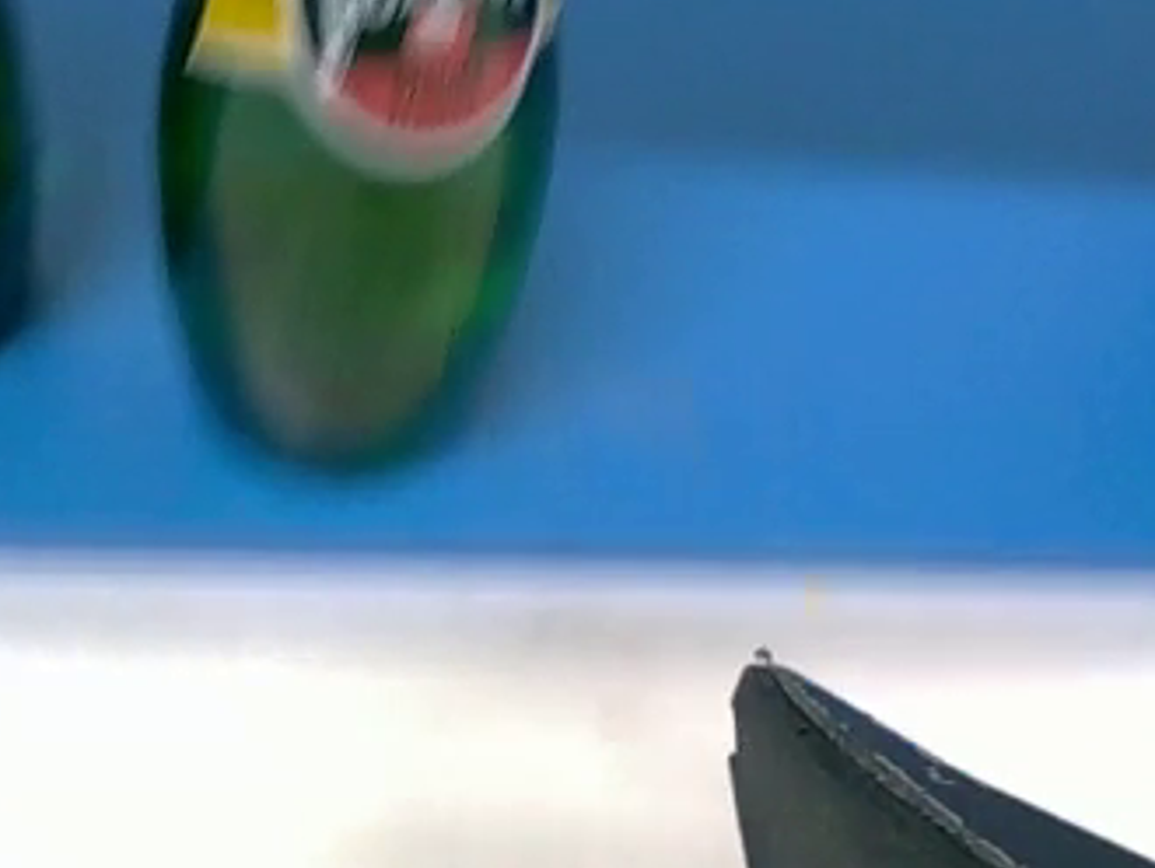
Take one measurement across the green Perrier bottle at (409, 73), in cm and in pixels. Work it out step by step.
Real size: about 6.0 cm
Edge pixels: (166, 73), (554, 73)
Size in the image = 554 - 166 = 388 px
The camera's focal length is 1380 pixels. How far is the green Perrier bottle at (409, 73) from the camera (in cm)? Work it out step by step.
Depth = focal length * real size / size in the image = 1380 * 6.0 / 388 = 21.3 cm
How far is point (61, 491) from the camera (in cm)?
27.6
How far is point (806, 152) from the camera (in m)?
0.35
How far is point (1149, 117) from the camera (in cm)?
36.8
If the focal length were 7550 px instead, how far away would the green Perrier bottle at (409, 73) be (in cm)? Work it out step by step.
Depth = focal length * real size / size in the image = 7550 * 6.0 / 388 = 116.8 cm
